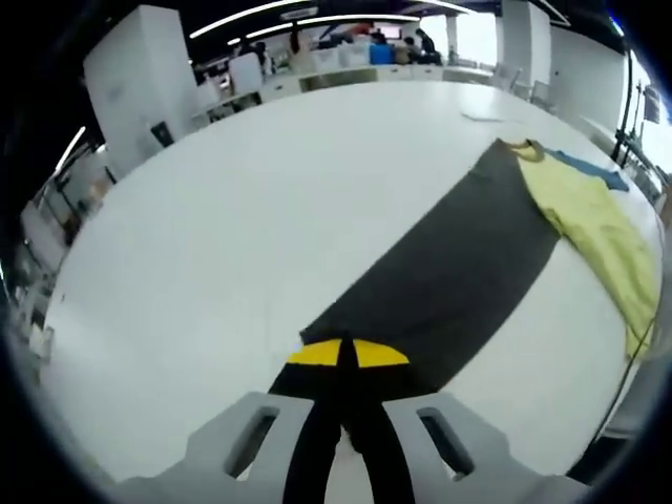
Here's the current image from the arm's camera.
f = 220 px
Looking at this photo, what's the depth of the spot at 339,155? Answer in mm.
313 mm
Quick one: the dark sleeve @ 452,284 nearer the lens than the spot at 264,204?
yes
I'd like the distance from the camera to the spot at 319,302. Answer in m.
0.163 m
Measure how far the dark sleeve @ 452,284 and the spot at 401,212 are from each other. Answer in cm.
9.0 cm
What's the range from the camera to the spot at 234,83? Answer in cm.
153.8 cm
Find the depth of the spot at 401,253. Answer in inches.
7.1 in
